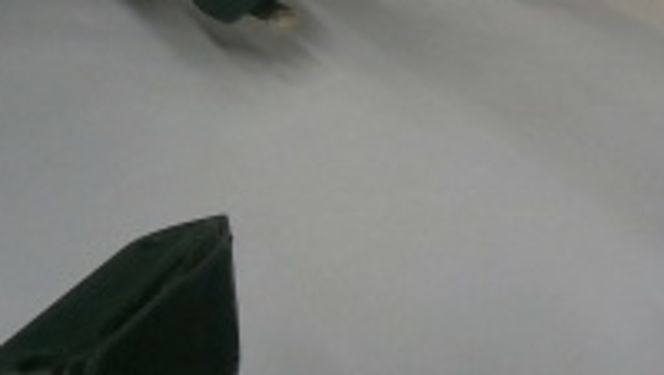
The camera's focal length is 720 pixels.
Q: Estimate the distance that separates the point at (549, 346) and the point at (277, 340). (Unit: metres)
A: 0.060
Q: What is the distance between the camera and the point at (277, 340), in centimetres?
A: 16.3
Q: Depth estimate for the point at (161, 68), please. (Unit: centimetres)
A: 25.1
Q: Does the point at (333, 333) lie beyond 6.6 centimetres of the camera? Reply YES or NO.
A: YES
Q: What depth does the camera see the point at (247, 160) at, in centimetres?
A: 21.1
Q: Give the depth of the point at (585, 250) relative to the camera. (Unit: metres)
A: 0.175
